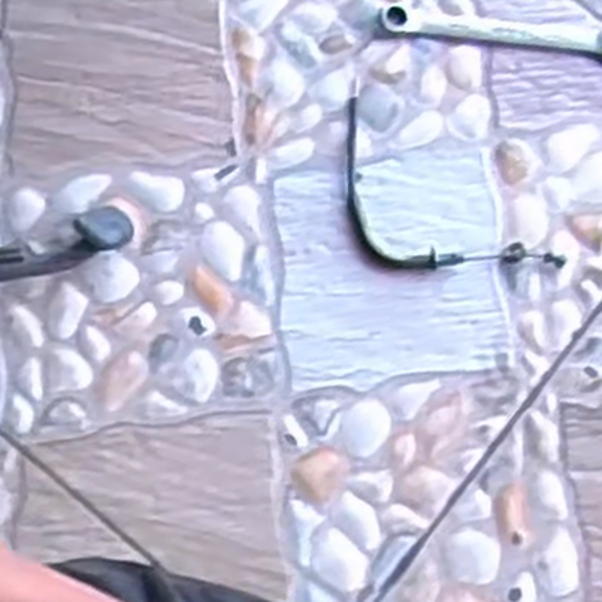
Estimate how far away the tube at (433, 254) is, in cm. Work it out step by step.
Endpoints: (349, 96), (561, 268)
Physical span ~ 15.0 cm
Apparent span = sqrt((561 - 349)**2 + (268 - 96)**2) = 273 px
Focal length ~ 1190 px
Depth = focal length * physical span / apparent span = 1190 * 15.0 / 273 = 65.4 cm
